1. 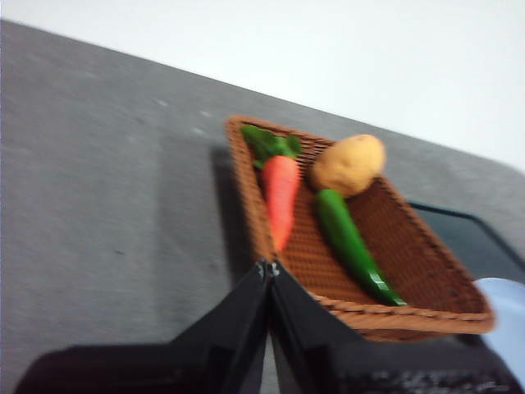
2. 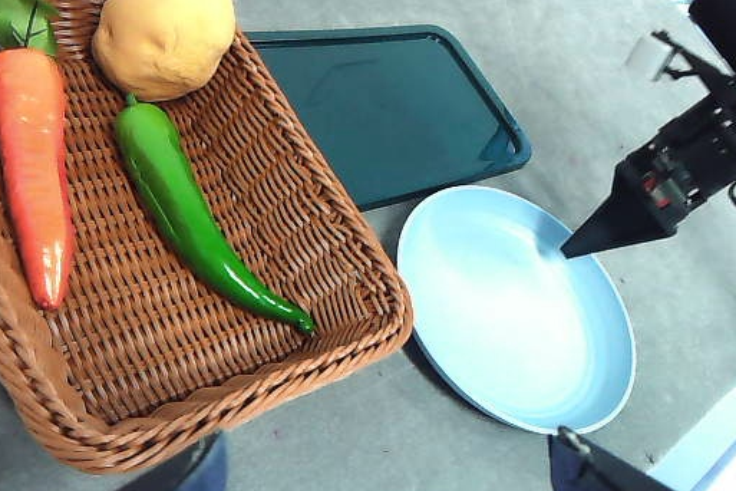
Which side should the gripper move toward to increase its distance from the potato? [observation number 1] Left
